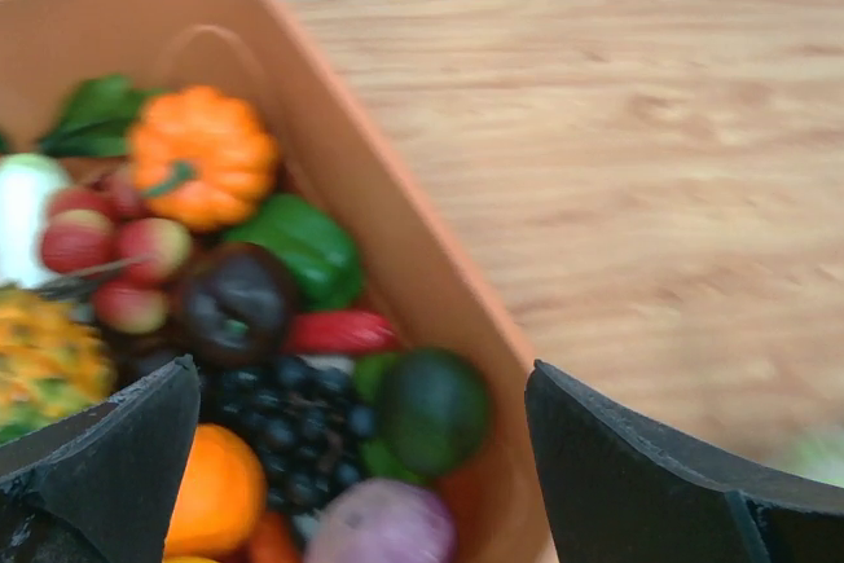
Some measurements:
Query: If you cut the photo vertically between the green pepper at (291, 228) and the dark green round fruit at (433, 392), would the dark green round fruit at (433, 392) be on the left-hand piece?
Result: No
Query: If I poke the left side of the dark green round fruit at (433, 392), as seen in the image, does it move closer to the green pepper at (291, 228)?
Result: No
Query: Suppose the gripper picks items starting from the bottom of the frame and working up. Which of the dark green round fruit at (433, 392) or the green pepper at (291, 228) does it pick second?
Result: The green pepper
